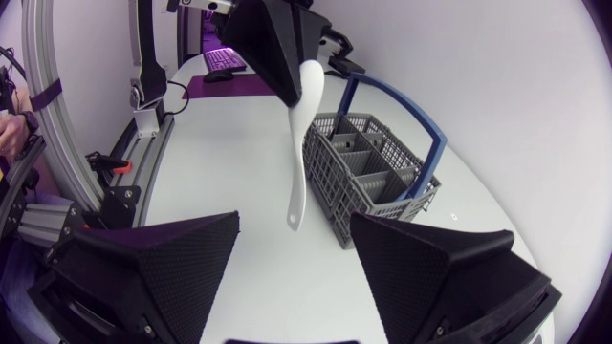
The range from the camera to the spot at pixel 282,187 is 0.400 metres.
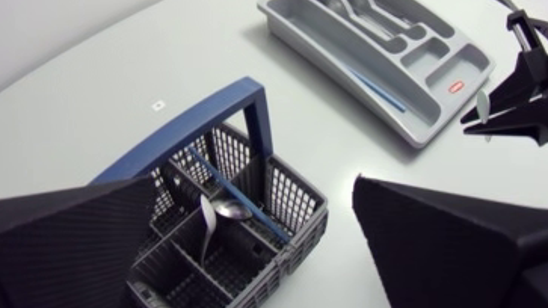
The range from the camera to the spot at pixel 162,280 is 0.287 metres.
